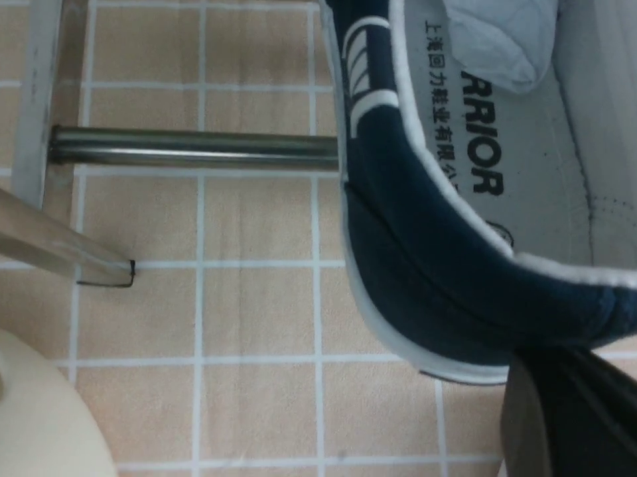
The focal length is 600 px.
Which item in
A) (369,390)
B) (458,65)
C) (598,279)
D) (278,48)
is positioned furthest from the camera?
(278,48)

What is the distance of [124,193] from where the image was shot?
0.823ft

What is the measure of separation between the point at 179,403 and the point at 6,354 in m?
0.065

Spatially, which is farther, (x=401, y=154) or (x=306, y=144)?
(x=306, y=144)

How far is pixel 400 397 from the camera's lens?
24.1 cm

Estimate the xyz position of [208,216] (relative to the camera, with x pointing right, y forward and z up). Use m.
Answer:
(-0.046, 0.252, 0.009)

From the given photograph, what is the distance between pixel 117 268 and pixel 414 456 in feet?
0.446

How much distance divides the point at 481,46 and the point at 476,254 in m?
0.082

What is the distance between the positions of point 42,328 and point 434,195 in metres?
0.188

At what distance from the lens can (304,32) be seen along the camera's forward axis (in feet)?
0.902

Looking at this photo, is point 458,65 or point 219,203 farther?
point 219,203

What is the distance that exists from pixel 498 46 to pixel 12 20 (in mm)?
216

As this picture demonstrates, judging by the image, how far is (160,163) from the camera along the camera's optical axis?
0.604 ft

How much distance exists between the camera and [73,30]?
0.638 ft

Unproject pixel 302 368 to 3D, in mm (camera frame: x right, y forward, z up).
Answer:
(-6, 241, -53)

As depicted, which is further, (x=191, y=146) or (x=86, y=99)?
(x=86, y=99)

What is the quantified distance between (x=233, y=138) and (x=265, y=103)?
88mm

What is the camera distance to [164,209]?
251 mm

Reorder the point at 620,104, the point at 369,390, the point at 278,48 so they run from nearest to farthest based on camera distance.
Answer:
the point at 620,104
the point at 369,390
the point at 278,48

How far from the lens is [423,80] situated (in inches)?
6.46

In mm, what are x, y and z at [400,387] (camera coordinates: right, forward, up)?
(33, 242, -61)

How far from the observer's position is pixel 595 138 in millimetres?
144

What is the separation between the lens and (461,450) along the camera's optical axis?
0.781 ft
